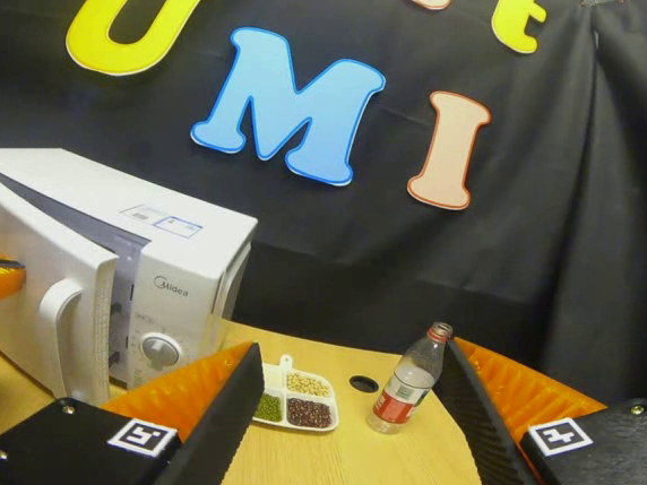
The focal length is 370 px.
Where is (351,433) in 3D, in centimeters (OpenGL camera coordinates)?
(3.2, -30.7, -44.2)

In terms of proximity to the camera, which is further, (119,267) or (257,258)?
(257,258)

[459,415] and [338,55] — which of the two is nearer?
[459,415]

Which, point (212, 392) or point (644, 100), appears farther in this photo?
point (644, 100)

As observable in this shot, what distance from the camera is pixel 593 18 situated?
668 millimetres

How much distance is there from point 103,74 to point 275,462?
83.0cm

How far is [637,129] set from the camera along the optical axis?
0.564 meters

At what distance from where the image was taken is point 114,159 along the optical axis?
0.644 m

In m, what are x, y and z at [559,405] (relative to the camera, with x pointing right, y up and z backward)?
(0.071, -0.062, -0.085)

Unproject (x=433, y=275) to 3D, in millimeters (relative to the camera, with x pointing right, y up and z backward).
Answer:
(250, -90, -796)

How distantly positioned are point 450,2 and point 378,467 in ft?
3.485

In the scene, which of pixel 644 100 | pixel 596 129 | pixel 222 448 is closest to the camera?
pixel 222 448

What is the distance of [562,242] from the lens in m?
0.764

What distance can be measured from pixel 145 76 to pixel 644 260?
3.718 feet

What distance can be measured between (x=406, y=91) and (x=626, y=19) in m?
0.744

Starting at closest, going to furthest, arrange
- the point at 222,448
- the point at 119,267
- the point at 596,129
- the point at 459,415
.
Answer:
the point at 222,448
the point at 459,415
the point at 119,267
the point at 596,129

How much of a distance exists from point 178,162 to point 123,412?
66.6 centimetres

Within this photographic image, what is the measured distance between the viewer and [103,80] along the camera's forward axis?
0.590 m

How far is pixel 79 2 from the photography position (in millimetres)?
513

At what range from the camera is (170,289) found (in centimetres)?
30.7

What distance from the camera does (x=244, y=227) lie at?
510 mm

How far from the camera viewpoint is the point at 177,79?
2.036 feet

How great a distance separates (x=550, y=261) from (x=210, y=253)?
80.0cm
